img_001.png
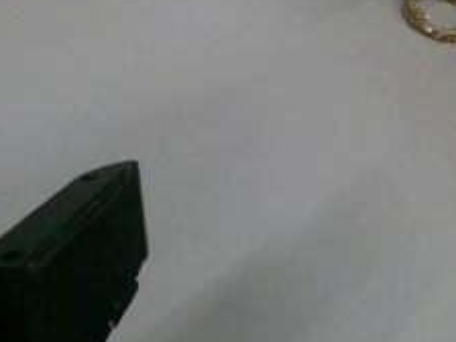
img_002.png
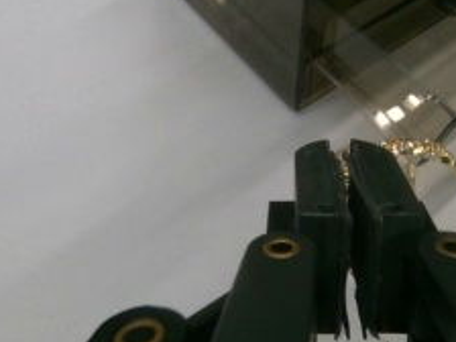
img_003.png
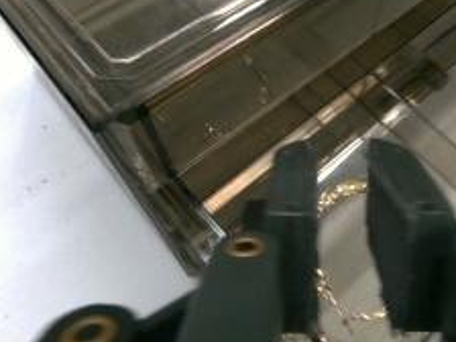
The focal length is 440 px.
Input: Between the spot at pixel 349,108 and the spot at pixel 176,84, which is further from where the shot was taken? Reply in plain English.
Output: Measured from the camera, the farther of the spot at pixel 176,84 and the spot at pixel 349,108 is the spot at pixel 349,108.
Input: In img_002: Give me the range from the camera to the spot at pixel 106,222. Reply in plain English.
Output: The depth at the spot at pixel 106,222 is 7.7 inches.
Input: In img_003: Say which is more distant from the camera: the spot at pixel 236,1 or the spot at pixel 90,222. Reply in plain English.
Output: Of the spot at pixel 236,1 and the spot at pixel 90,222, the one with the larger depth is the spot at pixel 90,222.
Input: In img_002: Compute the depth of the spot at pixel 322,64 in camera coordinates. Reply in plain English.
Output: Along the camera's viewing axis, the spot at pixel 322,64 is 7.2 inches out.
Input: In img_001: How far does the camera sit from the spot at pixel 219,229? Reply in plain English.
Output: The depth at the spot at pixel 219,229 is 6.1 inches.
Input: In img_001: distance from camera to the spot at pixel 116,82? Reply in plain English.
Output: The camera sees the spot at pixel 116,82 at a depth of 7.6 inches.
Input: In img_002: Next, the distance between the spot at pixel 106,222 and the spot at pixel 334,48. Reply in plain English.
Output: Going straight from the spot at pixel 106,222 to the spot at pixel 334,48 covers 4.7 inches.
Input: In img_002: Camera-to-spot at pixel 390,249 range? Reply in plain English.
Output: The z-distance from the camera to the spot at pixel 390,249 is 2.8 inches.
